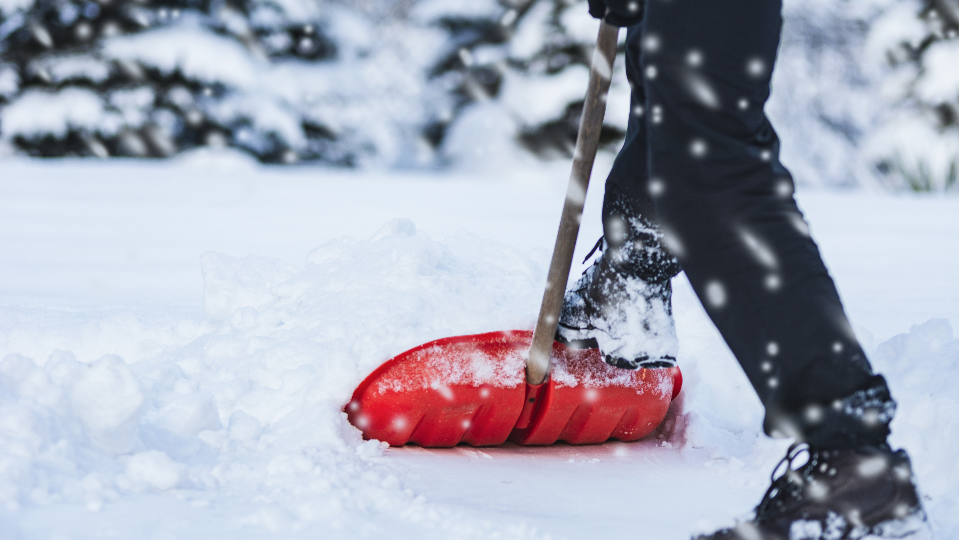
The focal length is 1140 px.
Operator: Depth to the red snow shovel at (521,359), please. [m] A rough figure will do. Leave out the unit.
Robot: 1.8
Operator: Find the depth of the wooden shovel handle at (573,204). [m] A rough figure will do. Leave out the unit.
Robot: 1.6
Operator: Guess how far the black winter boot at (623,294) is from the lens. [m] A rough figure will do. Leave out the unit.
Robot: 1.7
